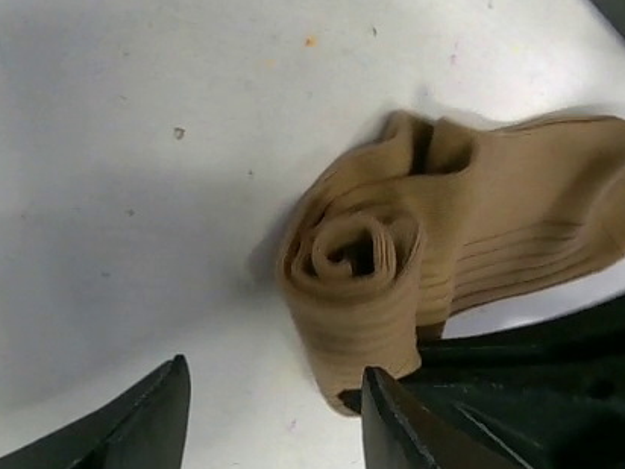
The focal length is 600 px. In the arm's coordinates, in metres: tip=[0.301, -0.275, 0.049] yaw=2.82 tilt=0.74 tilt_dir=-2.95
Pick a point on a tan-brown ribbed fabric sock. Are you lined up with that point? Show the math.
Tan-brown ribbed fabric sock: at (433, 222)
Where the gripper would land if lowered vertically: (197, 312)
Gap right in the image ~ 0.077 m
Gap up in the image ~ 0.016 m
Image right, in the arm's axes = (cos(yaw), sin(yaw)) = (cos(2.82), sin(2.82)) = (-0.949, 0.316)
Image up, in the arm's axes = (-sin(yaw), cos(yaw)) = (-0.316, -0.949)
Move = gap right * image right + gap up * image up = 0.077 * (-0.949, 0.316) + 0.016 * (-0.316, -0.949) = (-0.078, 0.009) m
New position = tip + move = (0.301, -0.275) + (-0.078, 0.009) = (0.223, -0.266) m
Distance to move = sqrt((-0.078)**2 + 0.009**2) = 0.079 m
Lined up (within 0.02 m)? 0.079 >= 0.02, so no
